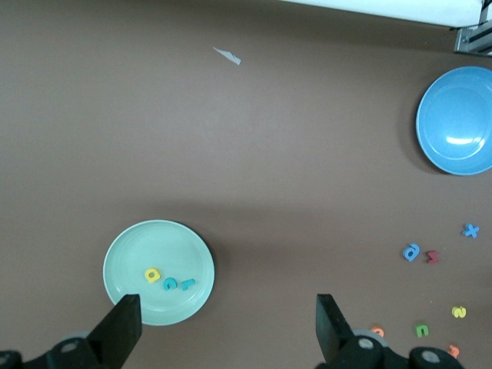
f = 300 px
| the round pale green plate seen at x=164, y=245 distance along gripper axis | 0.384 m |
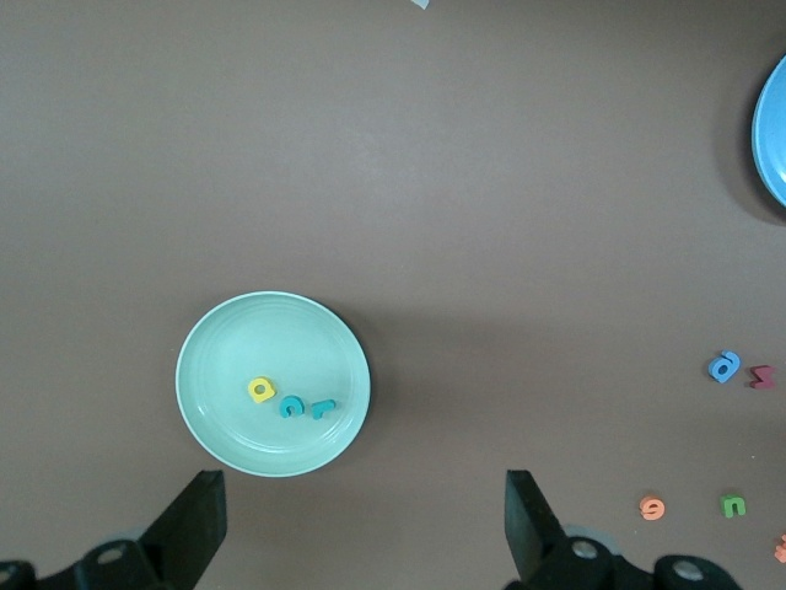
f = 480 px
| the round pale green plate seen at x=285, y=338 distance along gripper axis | 0.336 m |
